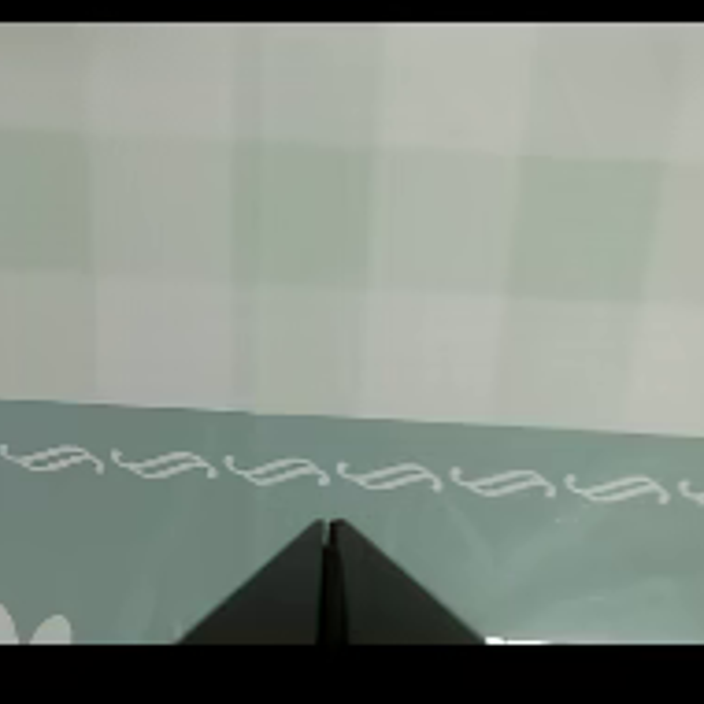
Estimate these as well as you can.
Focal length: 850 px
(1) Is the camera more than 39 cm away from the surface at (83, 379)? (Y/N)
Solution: N
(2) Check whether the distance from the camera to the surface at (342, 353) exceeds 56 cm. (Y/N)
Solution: N
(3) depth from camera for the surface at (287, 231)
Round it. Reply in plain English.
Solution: Roughly 26 cm.
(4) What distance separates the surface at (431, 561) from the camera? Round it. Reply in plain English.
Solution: It's 29 cm away.
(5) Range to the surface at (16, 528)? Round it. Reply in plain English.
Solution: I'd say 29 cm.
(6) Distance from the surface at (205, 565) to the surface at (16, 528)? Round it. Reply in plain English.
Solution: About 7 cm apart.
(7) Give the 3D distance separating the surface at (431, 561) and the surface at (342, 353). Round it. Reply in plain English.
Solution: ~8 cm
